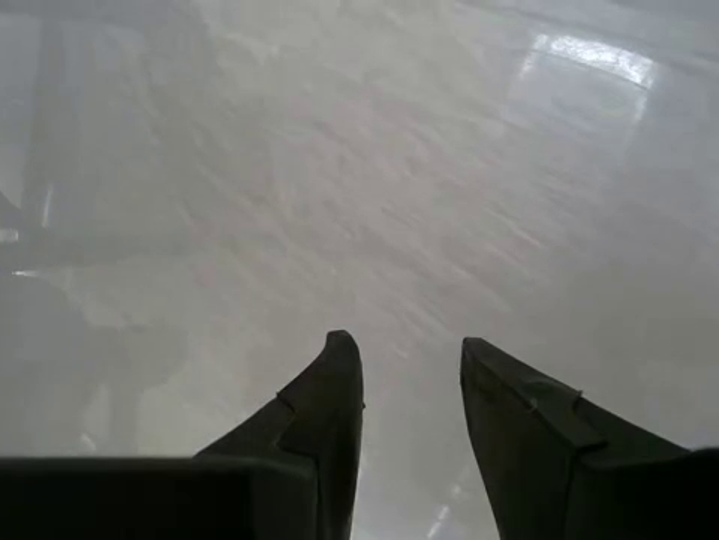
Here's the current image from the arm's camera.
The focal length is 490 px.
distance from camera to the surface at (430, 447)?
Approximately 7.2 inches.
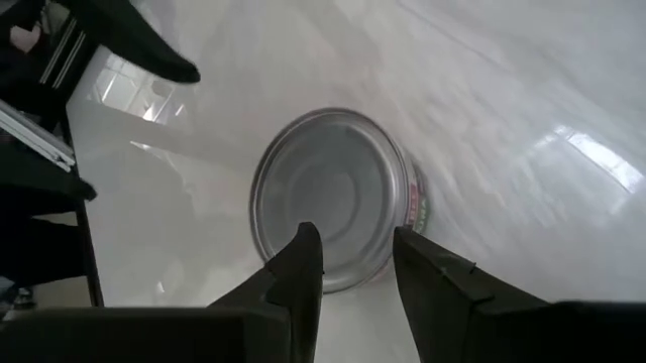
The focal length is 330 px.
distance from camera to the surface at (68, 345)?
Approximately 1.4 inches.
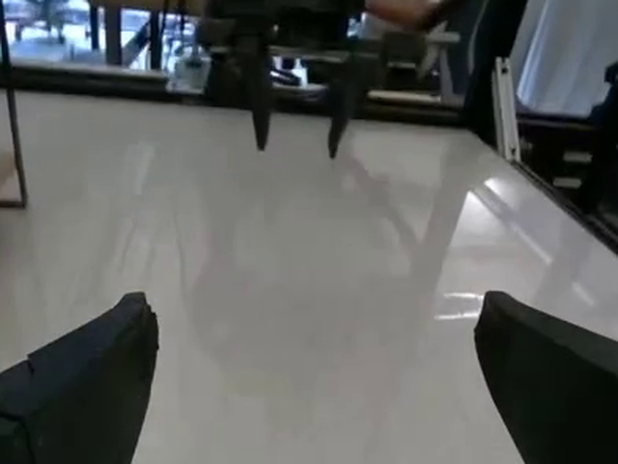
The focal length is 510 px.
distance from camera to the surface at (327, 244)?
Approximately 14.2 inches.
